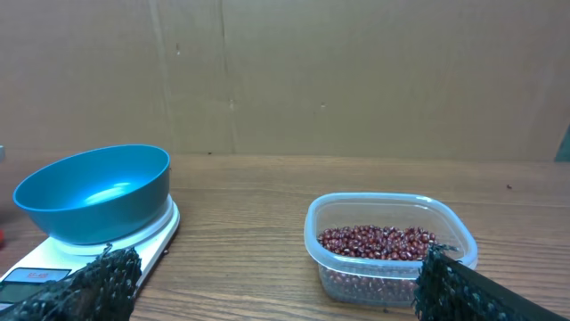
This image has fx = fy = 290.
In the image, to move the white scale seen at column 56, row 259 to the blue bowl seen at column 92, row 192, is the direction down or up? Up
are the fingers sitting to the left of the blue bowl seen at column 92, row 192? Nope
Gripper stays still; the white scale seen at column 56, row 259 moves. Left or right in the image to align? Right
